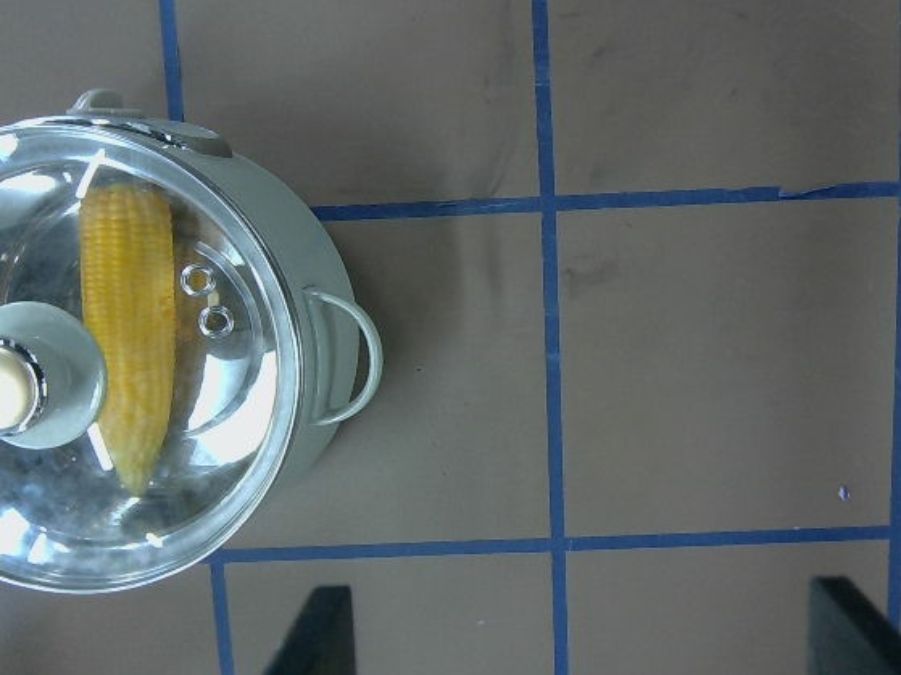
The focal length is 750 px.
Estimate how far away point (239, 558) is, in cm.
53.3
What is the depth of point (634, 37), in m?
0.483
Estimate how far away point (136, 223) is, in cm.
41.3
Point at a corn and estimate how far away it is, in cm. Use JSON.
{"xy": [126, 265], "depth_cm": 41.2}
